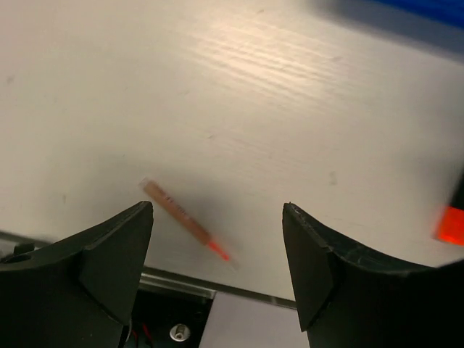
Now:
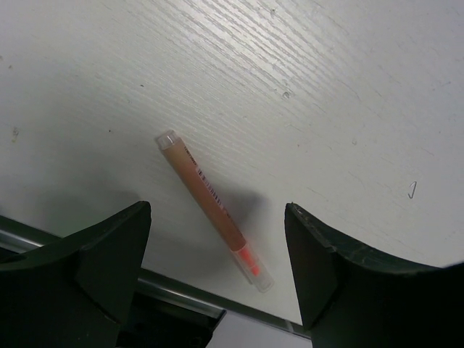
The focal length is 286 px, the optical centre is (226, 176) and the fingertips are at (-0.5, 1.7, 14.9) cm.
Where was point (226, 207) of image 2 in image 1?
[191, 215]
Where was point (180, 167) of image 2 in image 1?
[155, 197]
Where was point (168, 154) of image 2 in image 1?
[146, 191]
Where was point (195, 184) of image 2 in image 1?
[166, 206]
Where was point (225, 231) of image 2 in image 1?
[194, 232]
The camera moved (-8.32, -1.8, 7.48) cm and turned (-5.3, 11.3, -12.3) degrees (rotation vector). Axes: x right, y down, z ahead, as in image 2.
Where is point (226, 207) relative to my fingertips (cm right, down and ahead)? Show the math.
Same point in image 1: (191, 215)
Lens distortion: small
Corrected for the turn = (191, 215) rotated by (5.3, -11.3, 12.3) degrees = (127, 175)
Shift in x = 127 - 226 = -99 px
Pixels from centre = 127 - 226 = -99 px
Depth = (focal length * move right - pixels from centre * move ahead) / shift = (286 * (-8.32) - (-99) * 7.48) / (-99) = (-2379.52 - (-740.52)) / (-99) = -1639 / (-99) = 16.6 cm
Right of the camera = (x - centre x) * depth / focal length = (226 - 226) * 16.6 / 286 = 0.0 cm
Down from the camera = (y - centre y) * depth / focal length = (207 - 176) * 16.6 / 286 = 1.8 cm
From the fingertips = (right, down, depth) - fingertips = (0.0, 1.8, 16.6) - (-0.5, 1.7, 14.9) = (0.5, 0.1, 1.7) cm
Between the fingers? maybe
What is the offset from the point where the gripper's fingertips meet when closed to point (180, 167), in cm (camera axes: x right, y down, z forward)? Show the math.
Same point in image 1: (155, 197)
Lens distortion: small
Corrected for the turn = (155, 197) rotated by (5.3, -11.3, 12.3) degrees = (91, 148)
Shift in x = 91 - 180 = -89 px
Pixels from centre = 91 - 226 = -135 px
Depth = (focal length * move right - pixels from centre * move ahead) / shift = (286 * (-8.32) - (-135) * 7.48) / (-89) = (-2379.52 - (-1009.8)) / (-89) = -1369.72 / (-89) = 15.4 cm
Right of the camera = (x - centre x) * depth / focal length = (180 - 226) * 15.4 / 286 = -2.5 cm
Down from the camera = (y - centre y) * depth / focal length = (167 - 176) * 15.4 / 286 = -0.5 cm
From the fingertips = (right, down, depth) - fingertips = (-2.5, -0.5, 15.4) - (-0.5, 1.7, 14.9) = (-2.0, -2.2, 0.5) cm
Between the fingers? no
